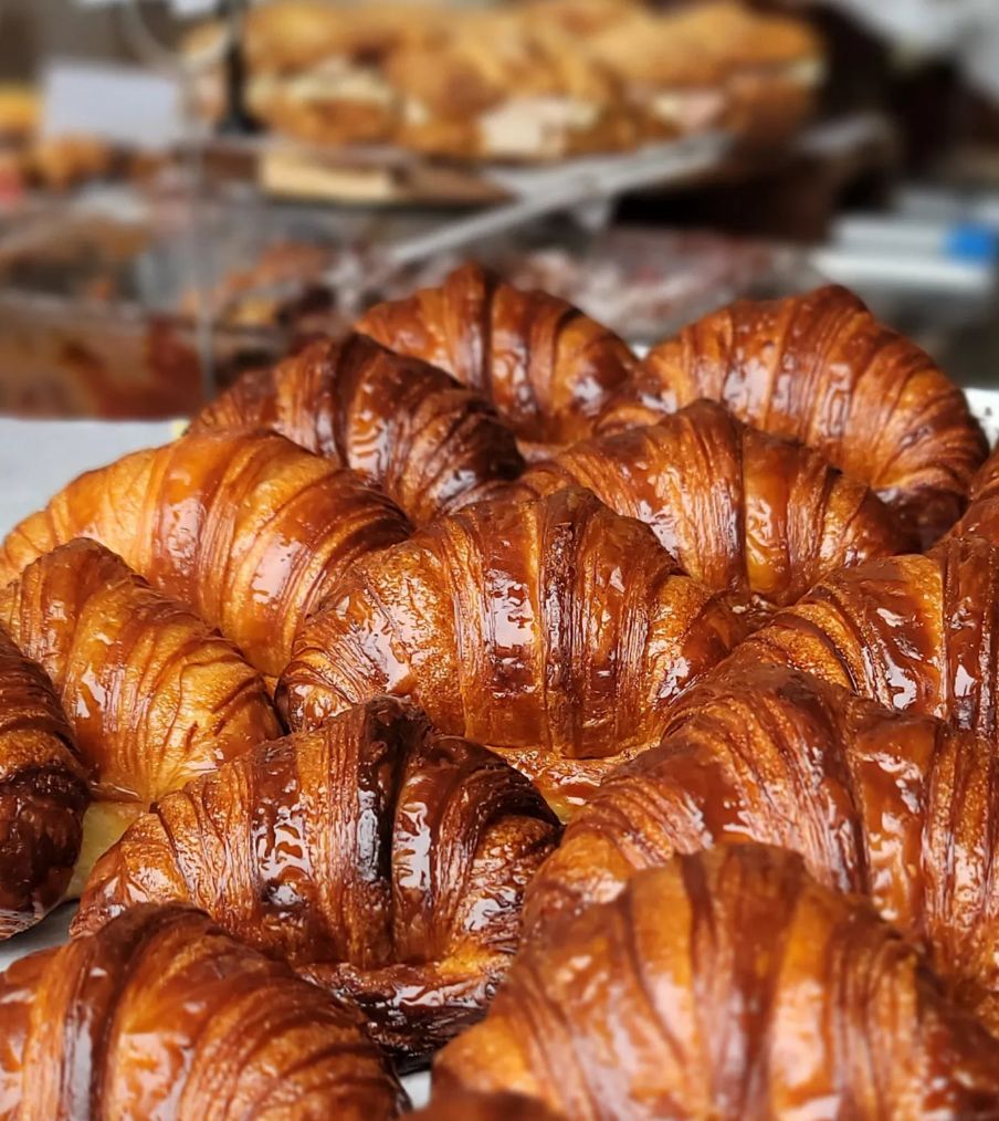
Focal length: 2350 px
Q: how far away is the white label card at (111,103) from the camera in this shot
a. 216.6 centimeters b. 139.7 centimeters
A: b
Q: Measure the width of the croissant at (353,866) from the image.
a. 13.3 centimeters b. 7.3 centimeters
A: a
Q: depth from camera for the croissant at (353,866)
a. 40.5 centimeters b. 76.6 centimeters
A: b
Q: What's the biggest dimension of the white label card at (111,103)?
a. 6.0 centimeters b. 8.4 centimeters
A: b
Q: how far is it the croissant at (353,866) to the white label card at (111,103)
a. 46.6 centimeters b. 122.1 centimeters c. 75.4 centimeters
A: c
